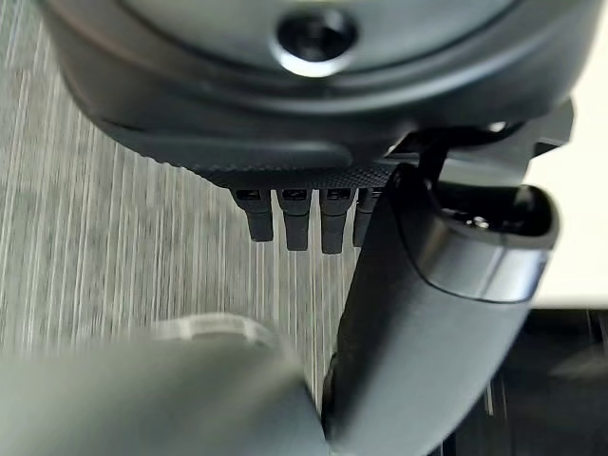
depth order point (x=180, y=153) vs point (x=136, y=369) - farther:
point (x=136, y=369)
farther from camera (point (x=104, y=383) vs point (x=166, y=277)):
point (x=166, y=277)
3D distance between point (x=104, y=383) and point (x=180, y=153) (cm):
9
